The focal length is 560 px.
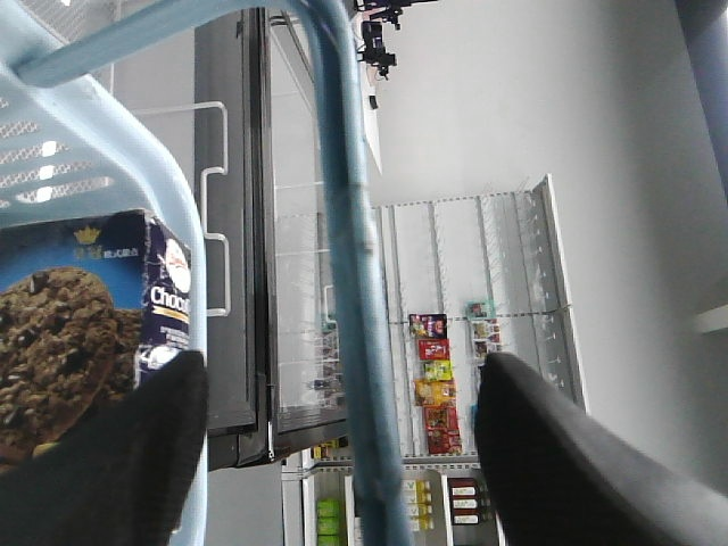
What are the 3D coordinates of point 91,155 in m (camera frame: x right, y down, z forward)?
(-0.110, -0.039, 0.240)

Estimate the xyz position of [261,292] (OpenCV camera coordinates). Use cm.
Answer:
(-14.4, 7.2, 90.3)

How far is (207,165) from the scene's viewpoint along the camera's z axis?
0.874 meters

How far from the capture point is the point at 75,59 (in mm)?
182

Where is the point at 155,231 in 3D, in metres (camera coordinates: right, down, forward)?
(-0.082, -0.007, 0.236)

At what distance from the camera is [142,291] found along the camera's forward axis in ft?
0.738

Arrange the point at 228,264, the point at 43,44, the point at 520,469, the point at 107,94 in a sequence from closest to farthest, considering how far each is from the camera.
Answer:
the point at 520,469, the point at 43,44, the point at 107,94, the point at 228,264

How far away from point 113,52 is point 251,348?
69.0cm

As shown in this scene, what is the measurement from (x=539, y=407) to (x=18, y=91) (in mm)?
190

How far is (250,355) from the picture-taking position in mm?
822

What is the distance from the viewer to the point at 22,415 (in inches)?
8.11

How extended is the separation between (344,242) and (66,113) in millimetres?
150

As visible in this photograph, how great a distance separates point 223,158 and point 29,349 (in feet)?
2.295

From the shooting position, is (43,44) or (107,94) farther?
(107,94)

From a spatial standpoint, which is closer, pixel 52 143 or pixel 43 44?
pixel 43 44

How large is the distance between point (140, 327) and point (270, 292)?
0.718 metres

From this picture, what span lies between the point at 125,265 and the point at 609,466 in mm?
198

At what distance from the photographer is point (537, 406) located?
0.095 m

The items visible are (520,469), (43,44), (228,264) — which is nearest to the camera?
(520,469)

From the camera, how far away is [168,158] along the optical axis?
0.888 ft

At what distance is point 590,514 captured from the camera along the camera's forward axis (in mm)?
72

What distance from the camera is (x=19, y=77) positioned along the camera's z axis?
18.8 centimetres

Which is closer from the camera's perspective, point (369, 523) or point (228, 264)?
point (369, 523)
